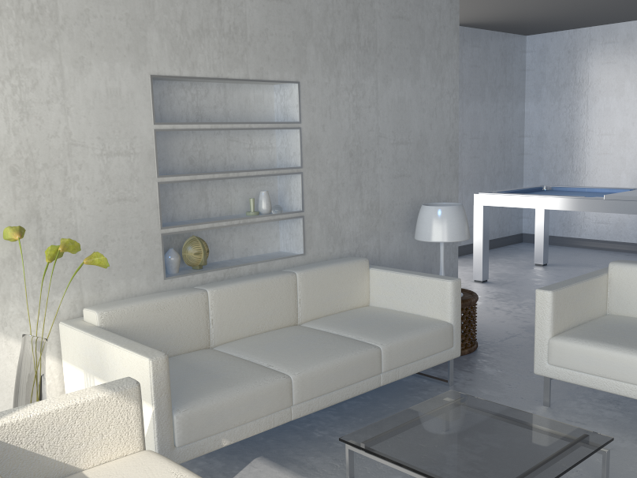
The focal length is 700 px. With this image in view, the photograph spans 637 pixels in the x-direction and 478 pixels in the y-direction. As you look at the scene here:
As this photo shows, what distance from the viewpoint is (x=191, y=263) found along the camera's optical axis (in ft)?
12.0

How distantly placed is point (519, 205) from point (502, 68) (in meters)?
2.73

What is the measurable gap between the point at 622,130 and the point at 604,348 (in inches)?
206

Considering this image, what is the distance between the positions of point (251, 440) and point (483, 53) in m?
5.97

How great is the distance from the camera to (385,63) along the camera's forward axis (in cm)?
441

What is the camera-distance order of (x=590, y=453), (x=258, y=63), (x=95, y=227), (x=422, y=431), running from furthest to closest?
(x=258, y=63)
(x=95, y=227)
(x=422, y=431)
(x=590, y=453)

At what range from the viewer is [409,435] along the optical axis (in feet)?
8.97

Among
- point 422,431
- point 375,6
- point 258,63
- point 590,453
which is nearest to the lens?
point 590,453

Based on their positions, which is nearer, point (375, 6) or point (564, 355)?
point (564, 355)

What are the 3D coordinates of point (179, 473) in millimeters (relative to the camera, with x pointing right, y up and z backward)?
(-416, -701, -2076)

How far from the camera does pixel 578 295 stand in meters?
3.56

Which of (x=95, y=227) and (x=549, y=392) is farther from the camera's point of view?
(x=549, y=392)

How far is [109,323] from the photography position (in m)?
3.03

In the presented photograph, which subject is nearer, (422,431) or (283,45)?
(422,431)

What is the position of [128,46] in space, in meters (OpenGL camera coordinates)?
(-0.87, 0.88, -3.24)

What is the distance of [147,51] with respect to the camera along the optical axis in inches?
130

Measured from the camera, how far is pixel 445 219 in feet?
13.9

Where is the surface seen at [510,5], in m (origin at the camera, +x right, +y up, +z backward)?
(1.75, 2.13, -6.43)

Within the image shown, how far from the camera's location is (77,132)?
3112 millimetres

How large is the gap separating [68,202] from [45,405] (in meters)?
1.25

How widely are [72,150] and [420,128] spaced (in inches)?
94.9

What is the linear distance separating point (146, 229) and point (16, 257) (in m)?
0.62

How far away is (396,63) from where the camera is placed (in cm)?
449
